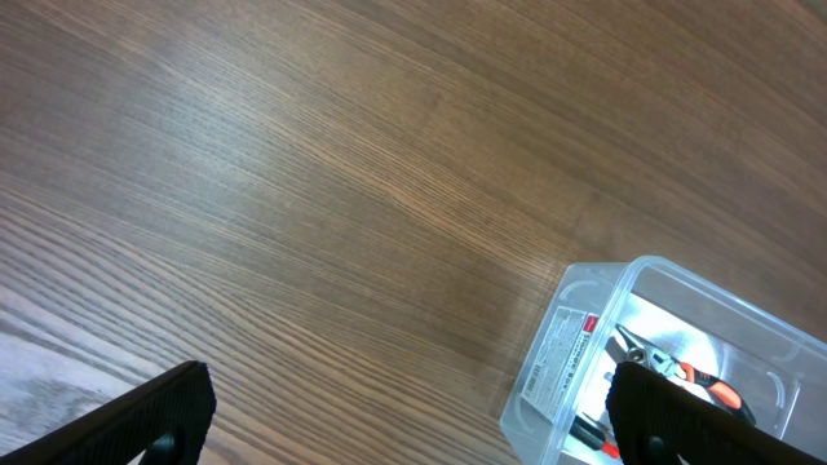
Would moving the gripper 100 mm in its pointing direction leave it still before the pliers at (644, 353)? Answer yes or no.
Yes
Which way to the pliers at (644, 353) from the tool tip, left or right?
Right
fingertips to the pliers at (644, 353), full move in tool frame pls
Right: 213 mm, down: 196 mm and forward: 228 mm
